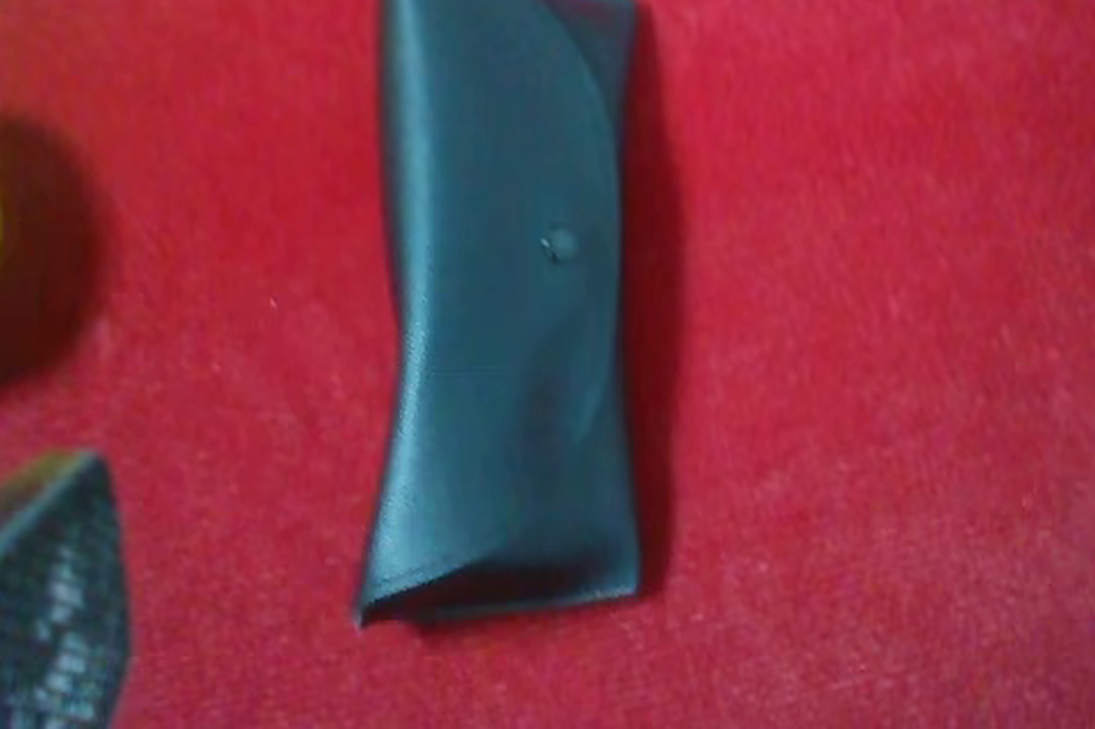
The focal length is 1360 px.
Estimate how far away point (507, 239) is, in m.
0.336
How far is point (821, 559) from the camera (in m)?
0.341
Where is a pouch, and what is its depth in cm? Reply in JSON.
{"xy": [514, 287], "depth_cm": 33.3}
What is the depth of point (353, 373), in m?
0.364
